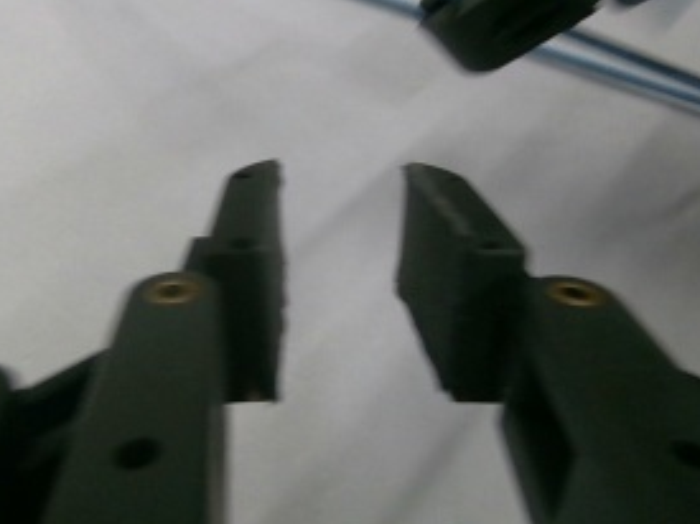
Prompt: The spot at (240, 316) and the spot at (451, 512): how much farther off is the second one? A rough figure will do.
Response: With the spot at (240, 316) set to zero depth, the spot at (451, 512) sits at 61 mm.

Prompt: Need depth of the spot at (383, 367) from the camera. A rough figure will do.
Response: Seen from the camera, the spot at (383, 367) lies at a depth of 161 mm.

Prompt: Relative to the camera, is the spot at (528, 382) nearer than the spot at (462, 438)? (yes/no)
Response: yes

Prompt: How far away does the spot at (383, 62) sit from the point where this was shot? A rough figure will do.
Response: Looking through the camera, the spot at (383, 62) is about 224 mm away.

